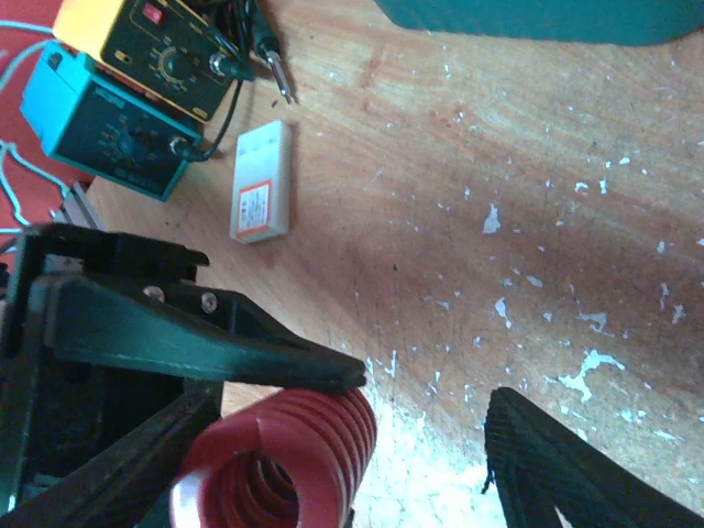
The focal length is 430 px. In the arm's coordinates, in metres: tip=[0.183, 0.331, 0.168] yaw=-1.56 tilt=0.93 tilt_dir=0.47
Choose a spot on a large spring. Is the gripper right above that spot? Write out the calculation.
Large spring: at (281, 457)
Spot straight below the gripper: (352, 409)
Offset right in the picture: about 0.000 m
Offset up in the picture: about -0.008 m
Picture right, in the arm's axes = (cos(yaw), sin(yaw)) = (cos(-1.56), sin(-1.56)) = (0.011, -1.000)
Picture up, in the arm's axes = (-sin(yaw), cos(yaw)) = (1.000, 0.011)
Move = offset right * picture right + offset up * picture up = 0.000 * (0.011, -1.000) + (-0.008) * (1.000, 0.011) = (-0.008, 0.000) m
Goal = tip + move = (0.183, 0.331) + (-0.008, 0.000) = (0.175, 0.331) m
Distance to move = sqrt((-0.008)^2 + 0.000^2) = 0.008 m
Lined up (within 0.02 m)? 0.008 < 0.02, so yes
